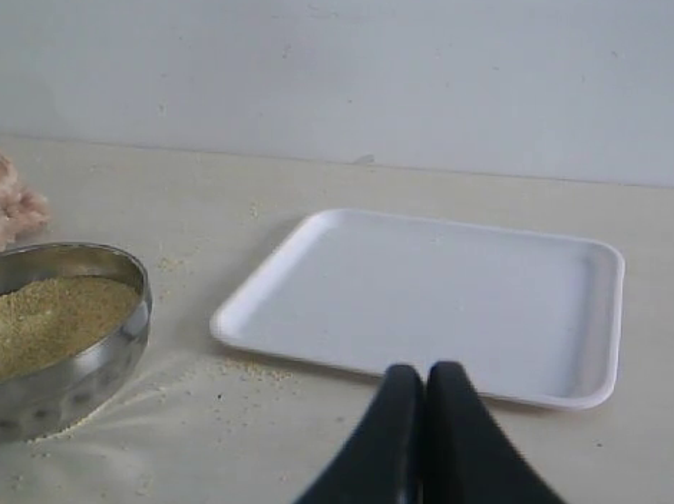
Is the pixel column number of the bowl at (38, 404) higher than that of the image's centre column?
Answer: no
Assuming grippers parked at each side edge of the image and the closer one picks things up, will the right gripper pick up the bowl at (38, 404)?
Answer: no
